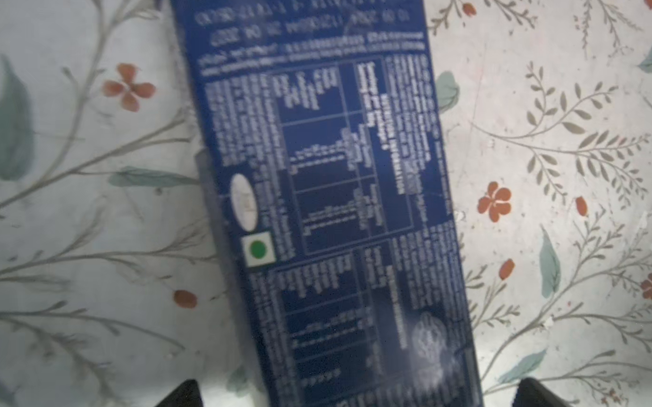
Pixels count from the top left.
### How far does the camera sit from the surface at column 293, row 170? (in millimetres) Tell me briefly.
87 mm, roughly.

### At what distance from the camera does the surface at column 14, row 240 appear? (in millimetres) Tell me briefly.
It's about 109 mm away.

### What's the distance from my viewpoint to the surface at column 355, row 406? (in millimetres) Tell me briefly.
About 89 mm from the camera.

### What is the true 3D distance from the surface at column 98, row 88 to the surface at column 143, row 158? (in millimetres) Tell me briefly.
Somewhere around 24 mm.

